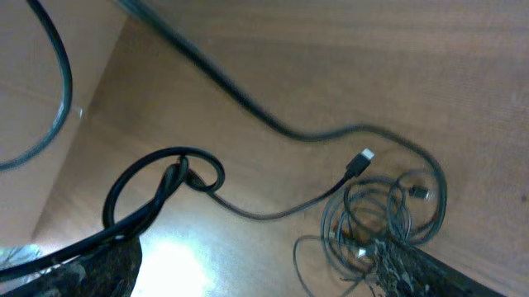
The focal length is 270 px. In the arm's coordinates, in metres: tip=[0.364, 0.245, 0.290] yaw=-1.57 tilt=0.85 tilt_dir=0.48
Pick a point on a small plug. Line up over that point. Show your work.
Small plug: at (360, 161)
Where the gripper would land: (370, 236)
Offset right in the image ≈ -0.002 m
Offset up in the image ≈ 0.100 m
Image right, in the arm's axes = (cos(yaw), sin(yaw)) = (cos(-1.57), sin(-1.57)) = (0.001, -1.000)
Image up, in the arm's axes = (-sin(yaw), cos(yaw)) = (1.000, 0.001)
Move = offset right × image right + offset up × image up = -0.002 × (0.001, -1.000) + 0.100 × (1.000, 0.001) = (0.100, 0.002) m
New position = tip + move = (0.364, 0.245) + (0.100, 0.002) = (0.464, 0.247) m
Distance to move = √(0.100² + 0.002²) = 0.100 m
Already lined up (within 0.02 m)? 0.100 ≥ 0.02, so no
